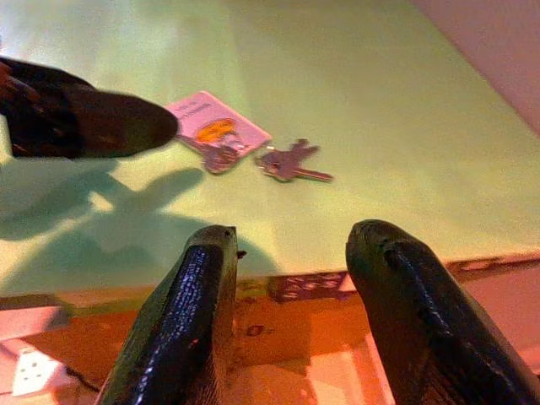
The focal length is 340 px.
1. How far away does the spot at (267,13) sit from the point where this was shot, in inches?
About 16.8 inches.
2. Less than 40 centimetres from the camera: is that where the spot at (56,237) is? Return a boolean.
True
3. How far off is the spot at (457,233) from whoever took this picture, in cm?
About 24.6 centimetres.
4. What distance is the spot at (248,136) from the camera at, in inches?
About 11.0 inches.
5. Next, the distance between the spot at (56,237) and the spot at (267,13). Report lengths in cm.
About 36.4 centimetres.
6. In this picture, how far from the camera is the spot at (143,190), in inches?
About 9.4 inches.
